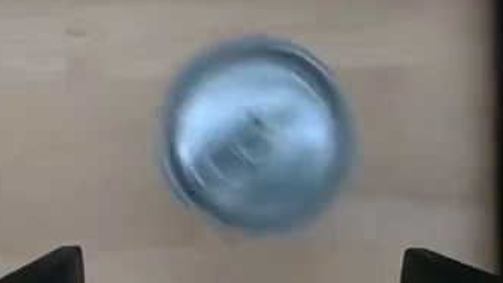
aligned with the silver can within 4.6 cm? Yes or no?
Yes
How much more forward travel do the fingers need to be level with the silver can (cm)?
3.6 cm
